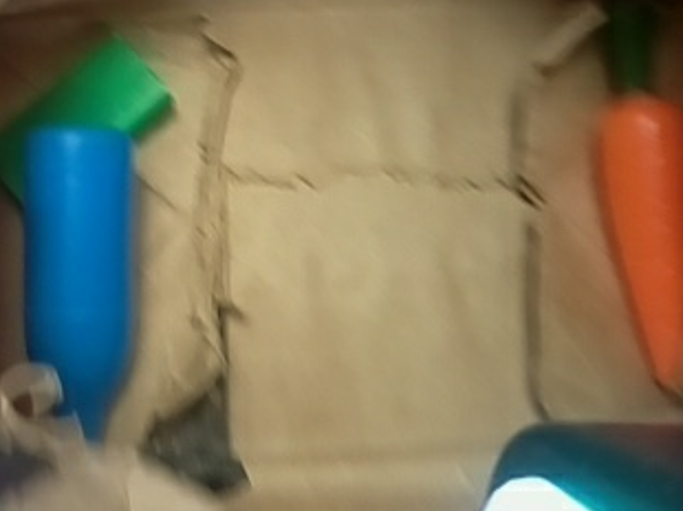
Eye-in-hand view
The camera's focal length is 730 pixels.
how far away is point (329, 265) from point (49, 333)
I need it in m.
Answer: 0.095 m
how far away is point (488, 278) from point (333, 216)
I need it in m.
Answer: 0.055 m
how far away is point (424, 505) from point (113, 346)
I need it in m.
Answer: 0.112 m
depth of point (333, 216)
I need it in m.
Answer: 0.248 m
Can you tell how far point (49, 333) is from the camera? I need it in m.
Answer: 0.195 m
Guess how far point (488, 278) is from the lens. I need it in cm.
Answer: 25.6 cm
